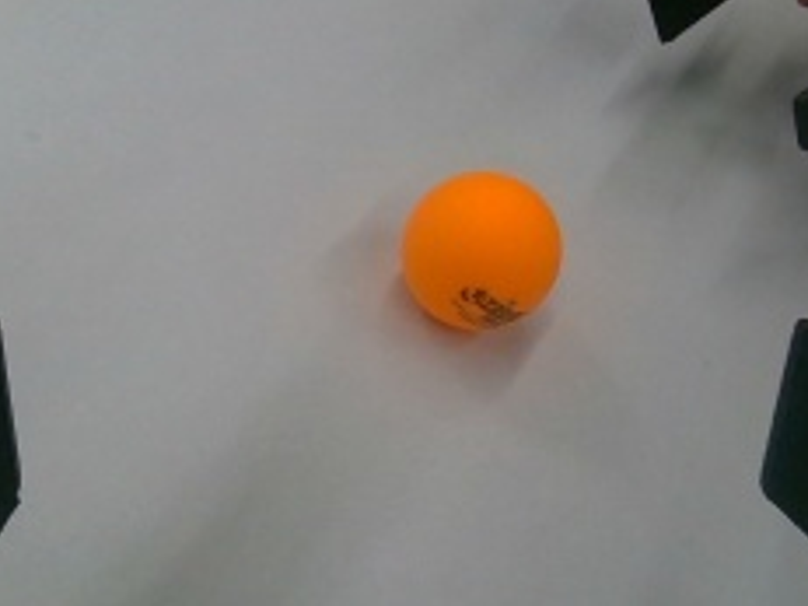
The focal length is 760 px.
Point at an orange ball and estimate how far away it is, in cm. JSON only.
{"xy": [480, 246], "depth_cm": 17.9}
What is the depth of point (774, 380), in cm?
22.0
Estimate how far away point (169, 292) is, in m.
0.195
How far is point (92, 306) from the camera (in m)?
0.188
